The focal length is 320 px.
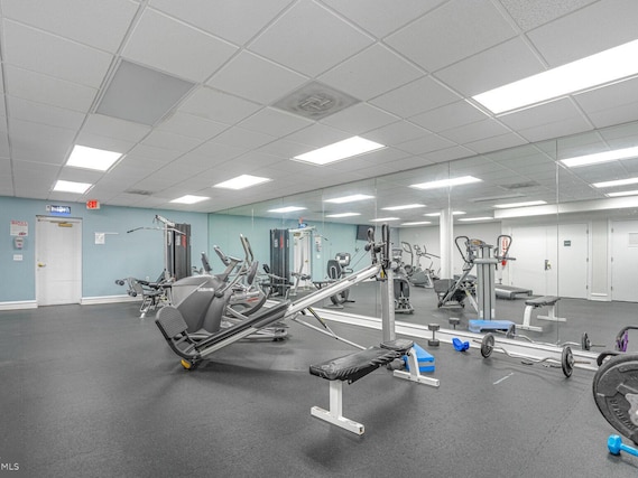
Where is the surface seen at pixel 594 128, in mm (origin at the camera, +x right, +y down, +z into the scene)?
(2989, -1208, 3674)

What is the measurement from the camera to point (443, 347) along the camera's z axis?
442cm

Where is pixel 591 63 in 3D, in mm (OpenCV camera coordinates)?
(1982, -1286, 2465)

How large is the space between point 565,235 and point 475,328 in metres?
5.19

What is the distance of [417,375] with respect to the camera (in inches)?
124

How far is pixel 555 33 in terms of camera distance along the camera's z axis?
2080 mm

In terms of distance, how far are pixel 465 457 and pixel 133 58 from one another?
3378 mm

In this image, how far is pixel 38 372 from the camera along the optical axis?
3.27m

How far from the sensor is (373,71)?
248 centimetres

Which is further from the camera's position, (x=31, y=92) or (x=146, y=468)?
(x=31, y=92)

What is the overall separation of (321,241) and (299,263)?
0.93 m

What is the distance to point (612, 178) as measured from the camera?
19.5ft

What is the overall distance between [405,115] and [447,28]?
126 cm

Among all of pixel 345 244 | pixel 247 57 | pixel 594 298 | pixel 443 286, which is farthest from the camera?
pixel 345 244

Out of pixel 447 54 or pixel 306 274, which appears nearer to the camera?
pixel 447 54

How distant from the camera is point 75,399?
2656mm

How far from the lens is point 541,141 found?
4121mm

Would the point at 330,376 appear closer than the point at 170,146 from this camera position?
Yes

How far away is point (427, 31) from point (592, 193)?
23.0 feet

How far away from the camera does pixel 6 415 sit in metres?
2.34

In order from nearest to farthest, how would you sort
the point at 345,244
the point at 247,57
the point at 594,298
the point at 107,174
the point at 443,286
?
1. the point at 247,57
2. the point at 107,174
3. the point at 443,286
4. the point at 594,298
5. the point at 345,244

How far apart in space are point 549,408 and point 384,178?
13.7 ft

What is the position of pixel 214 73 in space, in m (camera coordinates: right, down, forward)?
(-0.81, -1.28, 2.47)
